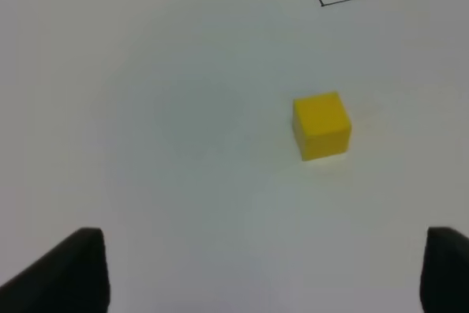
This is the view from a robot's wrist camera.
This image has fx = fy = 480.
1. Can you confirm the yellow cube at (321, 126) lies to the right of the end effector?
Yes.
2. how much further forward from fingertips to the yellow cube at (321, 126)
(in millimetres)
237
